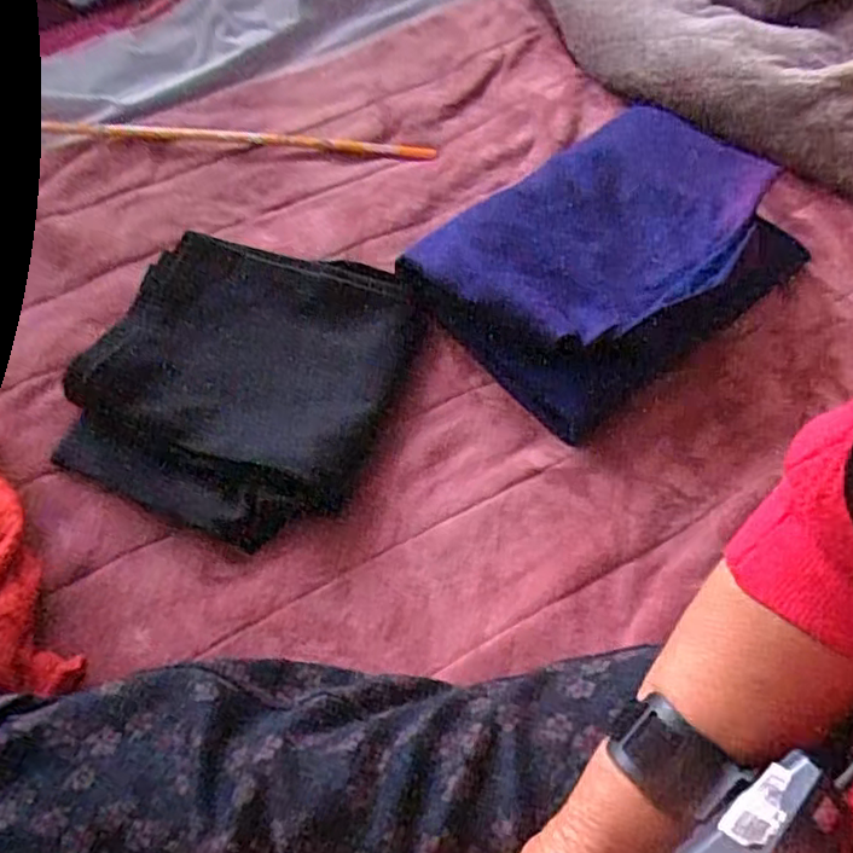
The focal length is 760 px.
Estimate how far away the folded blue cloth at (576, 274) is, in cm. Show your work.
Endpoints: (490, 376), (766, 160)
Physical size ~ 32.3 cm
Size in the image = sqrt((766 - 490)**2 + (376 - 160)**2) = 350 px
Distance = focal length * physical size / size in the image = 760 * 32.3 / 350 = 70.1 cm
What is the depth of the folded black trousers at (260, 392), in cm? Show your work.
Endpoints: (354, 262), (224, 542)
Physical size ~ 26.0 cm
Size in the image = sqrt((354 - 224)**2 + (542 - 262)**2) = 309 px
Distance = focal length * physical size / size in the image = 760 * 26.0 / 309 = 63.9 cm
